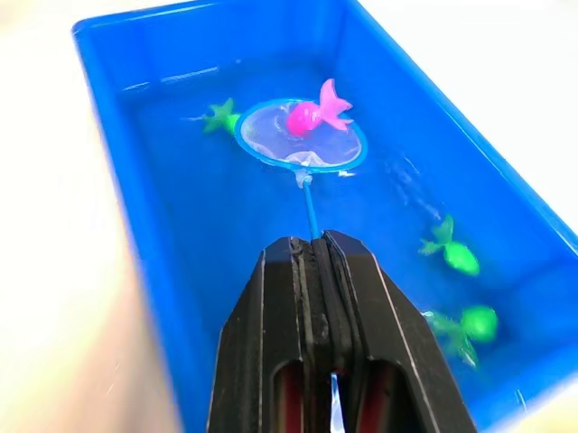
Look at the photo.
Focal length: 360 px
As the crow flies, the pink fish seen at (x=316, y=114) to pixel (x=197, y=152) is 89 mm.
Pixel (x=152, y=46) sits 251 mm from the camera.
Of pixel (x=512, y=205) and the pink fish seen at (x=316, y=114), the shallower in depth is pixel (x=512, y=205).
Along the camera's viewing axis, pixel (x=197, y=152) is 247 mm out.
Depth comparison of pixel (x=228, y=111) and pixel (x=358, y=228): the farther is pixel (x=228, y=111).
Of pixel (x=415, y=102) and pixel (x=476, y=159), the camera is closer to pixel (x=476, y=159).
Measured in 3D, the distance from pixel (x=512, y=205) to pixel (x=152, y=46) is 253 mm.
